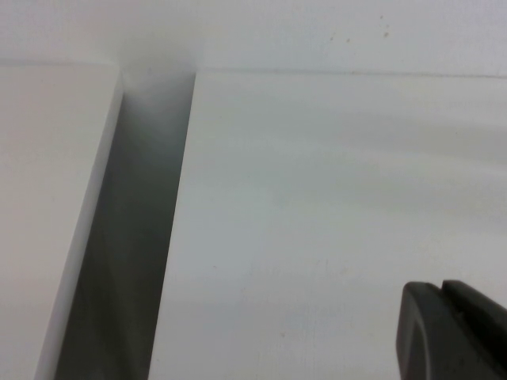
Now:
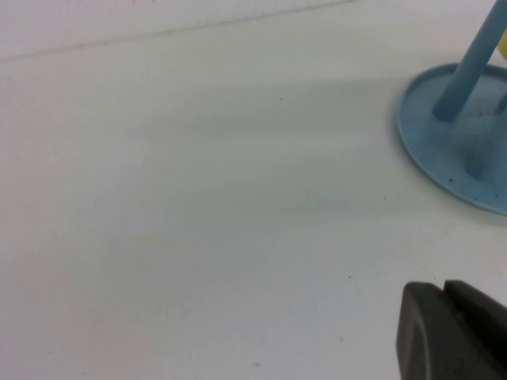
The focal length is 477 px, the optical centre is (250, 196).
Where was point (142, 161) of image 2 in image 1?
[314, 147]
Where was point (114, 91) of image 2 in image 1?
[297, 96]
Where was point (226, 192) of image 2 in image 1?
[391, 185]
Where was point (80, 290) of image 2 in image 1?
[242, 225]
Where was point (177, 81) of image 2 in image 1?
[354, 99]
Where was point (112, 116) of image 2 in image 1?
[292, 112]
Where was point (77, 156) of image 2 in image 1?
[257, 133]
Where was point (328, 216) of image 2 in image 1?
[501, 227]
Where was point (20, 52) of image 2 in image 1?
[227, 56]
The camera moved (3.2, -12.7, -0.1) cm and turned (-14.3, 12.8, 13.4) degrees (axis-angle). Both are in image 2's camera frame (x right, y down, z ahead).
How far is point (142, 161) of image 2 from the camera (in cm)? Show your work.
Match in image 1: (314, 147)
Lens distortion: small
With the camera's turn undone = (314, 147) rotated by (14.3, -12.8, -13.4) degrees = (179, 20)
Disparity in y = 20 − 161 = -141 px
Pixels from centre = 20 − 196 = -176 px
Depth = (focal length × move down − pixels from centre × move ahead) / disparity = (477 × (-12.7) − (-176) × (-0.1)) / (-141) = (-6057.9 − 17.6) / (-141) = -6075.5 / (-141) = 43.1 cm
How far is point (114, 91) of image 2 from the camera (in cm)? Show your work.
Match in image 1: (297, 96)
Lens distortion: small
With the camera's turn undone = (297, 96) rotated by (14.3, -12.8, -13.4) degrees = (148, -35)
Disparity in y = -35 − 91 = -126 px
Pixels from centre = -35 − 196 = -231 px
Depth = (focal length × move down − pixels from centre × move ahead) / disparity = (477 × (-12.7) − (-231) × (-0.1)) / (-126) = (-6057.9 − 23.1) / (-126) = -6081 / (-126) = 48.3 cm
